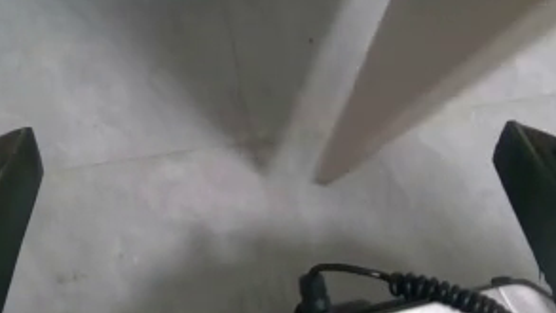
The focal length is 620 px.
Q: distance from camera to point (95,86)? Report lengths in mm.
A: 756
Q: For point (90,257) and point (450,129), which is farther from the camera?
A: point (450,129)
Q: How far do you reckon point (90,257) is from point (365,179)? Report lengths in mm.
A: 360
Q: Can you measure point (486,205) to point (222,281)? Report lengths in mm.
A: 369
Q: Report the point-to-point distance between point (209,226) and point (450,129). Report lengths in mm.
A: 357
